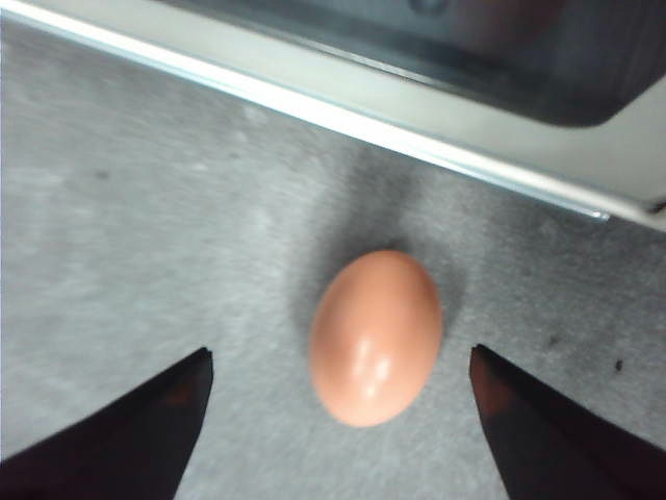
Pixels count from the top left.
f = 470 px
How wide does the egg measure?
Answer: 4.4 cm
